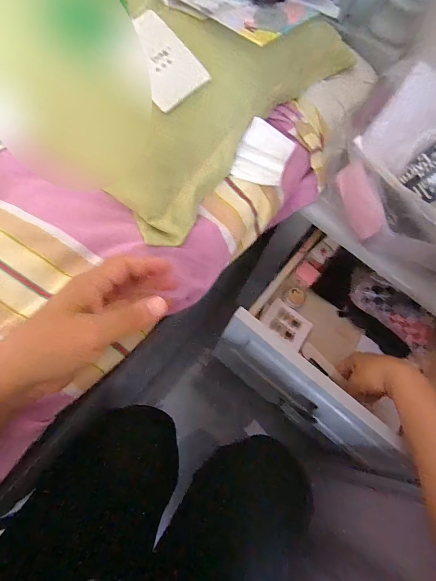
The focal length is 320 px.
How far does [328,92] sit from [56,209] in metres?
0.438

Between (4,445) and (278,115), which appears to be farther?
(278,115)

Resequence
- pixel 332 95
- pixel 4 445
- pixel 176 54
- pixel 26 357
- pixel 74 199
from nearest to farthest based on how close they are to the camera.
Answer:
pixel 26 357 → pixel 4 445 → pixel 176 54 → pixel 74 199 → pixel 332 95

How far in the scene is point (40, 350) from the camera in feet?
0.689

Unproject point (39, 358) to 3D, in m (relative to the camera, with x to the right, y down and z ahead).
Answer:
(-0.118, 0.046, 0.210)

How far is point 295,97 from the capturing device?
47.8 cm

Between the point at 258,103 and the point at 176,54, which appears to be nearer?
the point at 176,54

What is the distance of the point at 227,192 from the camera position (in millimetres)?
394

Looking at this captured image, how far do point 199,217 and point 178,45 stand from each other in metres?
0.174

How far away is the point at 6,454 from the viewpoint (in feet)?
0.847

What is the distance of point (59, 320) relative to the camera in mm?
214

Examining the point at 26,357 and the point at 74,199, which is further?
the point at 74,199

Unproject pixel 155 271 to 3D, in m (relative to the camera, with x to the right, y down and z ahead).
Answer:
(-0.053, -0.016, 0.272)

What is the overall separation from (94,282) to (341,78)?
1.685 ft

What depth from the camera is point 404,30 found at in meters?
0.548

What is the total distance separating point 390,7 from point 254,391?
0.697 meters

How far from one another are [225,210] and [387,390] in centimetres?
30.5

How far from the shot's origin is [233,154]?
0.390m

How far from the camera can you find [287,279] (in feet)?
1.792

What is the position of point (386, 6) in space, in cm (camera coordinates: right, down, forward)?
(28.1, -47.3, 53.8)

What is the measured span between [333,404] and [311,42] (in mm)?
490

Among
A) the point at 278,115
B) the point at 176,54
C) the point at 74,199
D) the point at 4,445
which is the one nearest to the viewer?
the point at 4,445

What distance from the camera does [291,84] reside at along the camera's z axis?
45.7 centimetres
